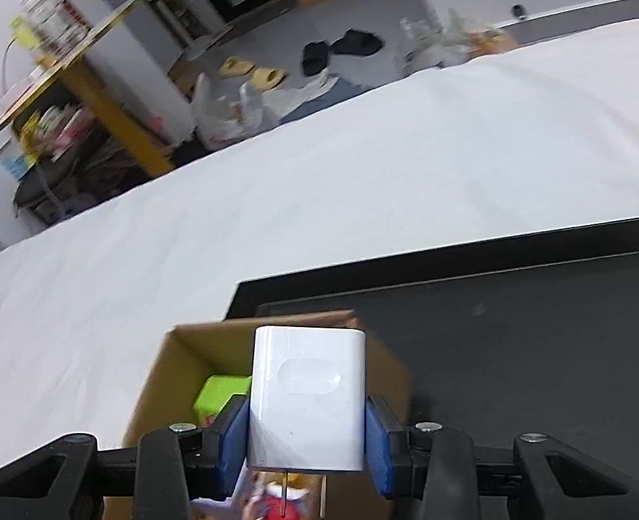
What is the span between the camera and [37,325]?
0.730 metres

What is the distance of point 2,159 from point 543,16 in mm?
2022

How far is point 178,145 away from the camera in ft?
6.268

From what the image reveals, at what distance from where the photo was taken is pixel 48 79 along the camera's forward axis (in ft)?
3.206

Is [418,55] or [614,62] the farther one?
[418,55]

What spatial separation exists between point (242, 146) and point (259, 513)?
561mm

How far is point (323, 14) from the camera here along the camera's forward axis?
2317 millimetres

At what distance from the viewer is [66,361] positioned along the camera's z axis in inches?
23.89

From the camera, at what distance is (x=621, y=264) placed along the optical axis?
307 mm

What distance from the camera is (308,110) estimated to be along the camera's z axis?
166.0 centimetres

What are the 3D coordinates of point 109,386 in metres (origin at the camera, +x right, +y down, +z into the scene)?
(-0.247, 0.146, 0.524)

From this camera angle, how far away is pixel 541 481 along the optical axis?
71mm

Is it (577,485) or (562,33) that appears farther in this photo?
(562,33)

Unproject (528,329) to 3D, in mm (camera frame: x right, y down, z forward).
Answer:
(147, 47, 318)

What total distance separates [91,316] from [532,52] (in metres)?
0.688

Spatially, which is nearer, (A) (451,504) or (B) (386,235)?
(A) (451,504)

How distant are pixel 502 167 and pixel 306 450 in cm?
38.8
